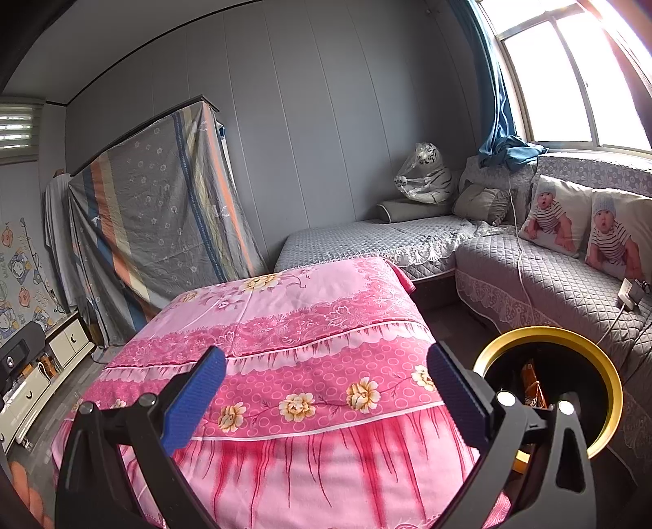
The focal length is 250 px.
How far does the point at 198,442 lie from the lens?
0.754ft

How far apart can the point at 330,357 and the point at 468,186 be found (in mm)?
1937

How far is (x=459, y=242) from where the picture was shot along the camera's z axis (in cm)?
118.0

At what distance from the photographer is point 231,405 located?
296mm

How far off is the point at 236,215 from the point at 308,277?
3.679 ft

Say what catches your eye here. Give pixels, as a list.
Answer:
- grey quilted sofa (549, 277)
- orange wrapper (532, 385)

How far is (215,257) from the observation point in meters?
1.54

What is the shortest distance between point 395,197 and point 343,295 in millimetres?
1786

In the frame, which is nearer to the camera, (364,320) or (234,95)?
(364,320)

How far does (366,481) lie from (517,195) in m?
1.72

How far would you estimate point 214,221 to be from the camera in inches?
57.88

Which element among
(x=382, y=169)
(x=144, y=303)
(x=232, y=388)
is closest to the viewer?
(x=232, y=388)

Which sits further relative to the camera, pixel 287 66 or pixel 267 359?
pixel 287 66

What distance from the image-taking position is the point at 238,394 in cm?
31.5

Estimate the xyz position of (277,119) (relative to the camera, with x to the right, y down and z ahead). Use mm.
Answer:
(-395, -1296, 1742)

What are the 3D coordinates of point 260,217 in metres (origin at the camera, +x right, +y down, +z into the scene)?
(-0.545, -0.496, 2.008)

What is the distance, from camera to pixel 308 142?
1838mm

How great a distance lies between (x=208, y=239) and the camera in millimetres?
1500
